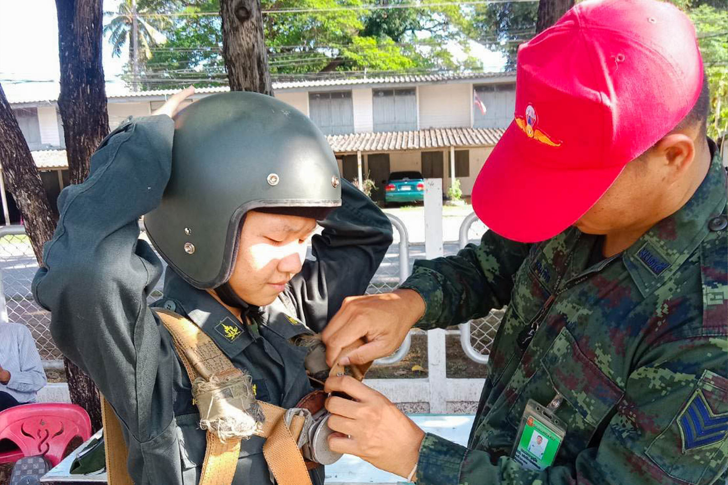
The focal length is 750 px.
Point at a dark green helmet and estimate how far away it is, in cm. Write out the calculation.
Location: (236, 179)
Endpoints: (161, 256), (301, 113)
Size in pixels = √((301 − 161)² + (256 − 113)²) = 200 px
True size ≈ 28.0 cm
Depth = focal length × true size / size in pixels = 750 × 28.0 / 200 = 105.0 cm
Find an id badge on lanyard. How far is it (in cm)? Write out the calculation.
Location: (539, 435)
Endpoints: (529, 469), (557, 394)
Size in pixels = √((557 − 529)² + (469 − 394)²) = 80 px
True size ≈ 10.7 cm
Depth = focal length × true size / size in pixels = 750 × 10.7 / 80 = 100.3 cm
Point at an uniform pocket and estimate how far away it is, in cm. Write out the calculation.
Location: (575, 393)
Endpoints: (555, 339), (587, 446)
Size in pixels = √((587 − 555)² + (446 − 339)²) = 112 px
True size ≈ 14.6 cm
Depth = focal length × true size / size in pixels = 750 × 14.6 / 112 = 97.8 cm
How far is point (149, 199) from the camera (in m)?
0.964
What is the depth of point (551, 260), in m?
1.121
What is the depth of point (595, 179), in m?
0.923
